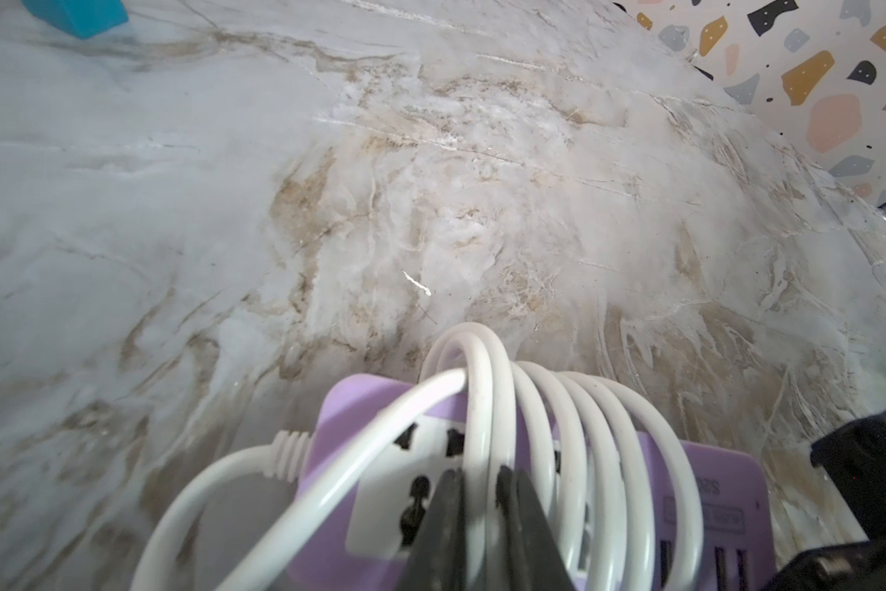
Hey, is the power strip within 2 cm of your fingertips right now? Answer: no
